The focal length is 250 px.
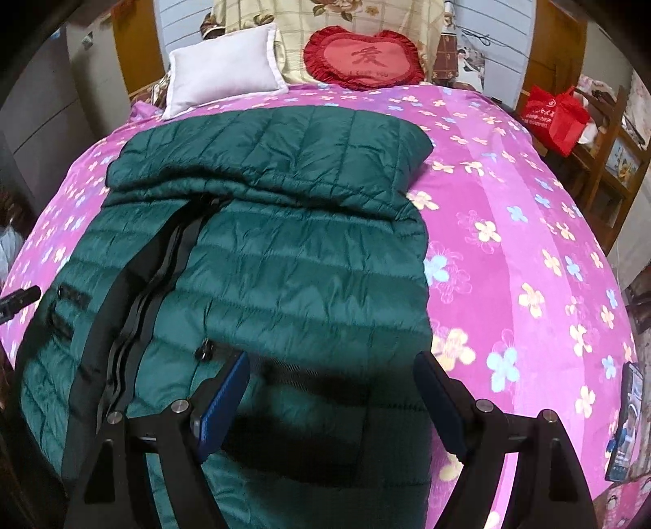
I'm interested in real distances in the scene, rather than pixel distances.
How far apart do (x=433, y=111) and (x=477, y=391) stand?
2.225 feet

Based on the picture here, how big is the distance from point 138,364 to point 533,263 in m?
0.407

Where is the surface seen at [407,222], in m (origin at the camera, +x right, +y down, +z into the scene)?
(0.073, -0.059, 0.213)

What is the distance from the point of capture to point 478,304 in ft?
0.657

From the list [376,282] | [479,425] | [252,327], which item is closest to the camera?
[479,425]

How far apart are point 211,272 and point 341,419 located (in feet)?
0.478

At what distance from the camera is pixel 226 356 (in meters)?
0.152

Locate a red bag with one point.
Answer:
[553, 116]

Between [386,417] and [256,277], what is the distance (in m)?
0.133

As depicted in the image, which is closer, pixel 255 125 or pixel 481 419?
pixel 481 419

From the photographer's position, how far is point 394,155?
22.4cm

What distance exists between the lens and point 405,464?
0.112 metres

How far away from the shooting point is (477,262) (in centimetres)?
22.6

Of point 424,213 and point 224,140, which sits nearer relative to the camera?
point 224,140

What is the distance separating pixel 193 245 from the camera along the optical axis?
20.3 centimetres

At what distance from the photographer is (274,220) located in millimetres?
224

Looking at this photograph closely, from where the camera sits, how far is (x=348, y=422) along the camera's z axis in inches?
5.15

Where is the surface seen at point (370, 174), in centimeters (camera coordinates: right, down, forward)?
(3.9, -10.3, 20.7)
